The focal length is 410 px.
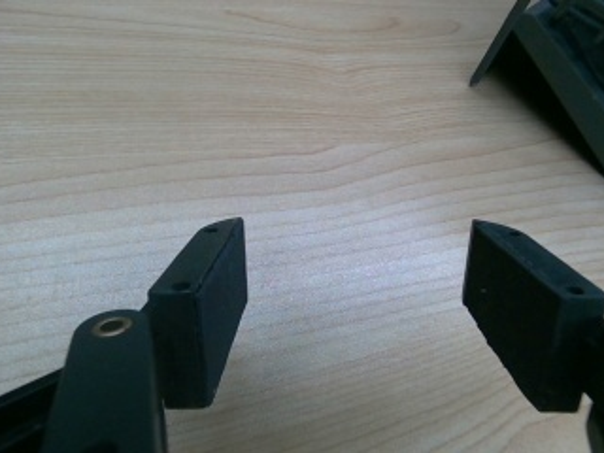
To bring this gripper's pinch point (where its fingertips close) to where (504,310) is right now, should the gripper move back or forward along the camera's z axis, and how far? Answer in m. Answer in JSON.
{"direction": "back", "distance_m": 0.033}

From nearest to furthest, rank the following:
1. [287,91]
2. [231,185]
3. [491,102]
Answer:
1. [231,185]
2. [287,91]
3. [491,102]

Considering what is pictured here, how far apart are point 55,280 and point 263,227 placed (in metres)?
0.068

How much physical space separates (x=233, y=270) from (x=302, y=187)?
7.8 centimetres

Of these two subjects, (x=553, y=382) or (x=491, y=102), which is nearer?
(x=553, y=382)

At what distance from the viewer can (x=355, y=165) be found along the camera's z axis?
17.3 cm

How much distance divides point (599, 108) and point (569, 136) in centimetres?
2.9

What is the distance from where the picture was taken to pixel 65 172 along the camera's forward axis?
14.9 centimetres

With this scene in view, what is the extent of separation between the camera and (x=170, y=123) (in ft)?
0.554

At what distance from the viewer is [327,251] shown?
5.90 inches

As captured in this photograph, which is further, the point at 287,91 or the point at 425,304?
the point at 287,91

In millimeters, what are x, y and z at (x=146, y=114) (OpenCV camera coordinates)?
(-63, -46, 169)

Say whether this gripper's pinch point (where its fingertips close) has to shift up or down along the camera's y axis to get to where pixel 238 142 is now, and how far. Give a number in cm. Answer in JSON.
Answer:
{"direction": "up", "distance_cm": 4.2}

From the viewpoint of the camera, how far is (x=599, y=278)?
0.538 feet

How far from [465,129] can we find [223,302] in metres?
0.162

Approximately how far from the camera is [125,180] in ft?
0.497

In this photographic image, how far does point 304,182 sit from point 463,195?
0.070 metres

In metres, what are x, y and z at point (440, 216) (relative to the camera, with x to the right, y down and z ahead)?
(0.057, -0.004, 0.167)

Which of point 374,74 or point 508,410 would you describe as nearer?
point 508,410

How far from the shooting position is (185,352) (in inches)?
2.84

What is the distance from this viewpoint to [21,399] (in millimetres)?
61

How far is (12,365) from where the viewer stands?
11.6 cm

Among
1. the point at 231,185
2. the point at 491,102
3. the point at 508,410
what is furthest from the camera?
the point at 491,102

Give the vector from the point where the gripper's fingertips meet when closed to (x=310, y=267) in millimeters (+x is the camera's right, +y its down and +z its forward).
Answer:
(-11, 7, 33)

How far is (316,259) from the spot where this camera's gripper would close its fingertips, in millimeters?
36

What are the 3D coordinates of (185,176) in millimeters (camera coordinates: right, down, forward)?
(-44, -19, 157)

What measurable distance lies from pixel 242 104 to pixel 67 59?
76 mm
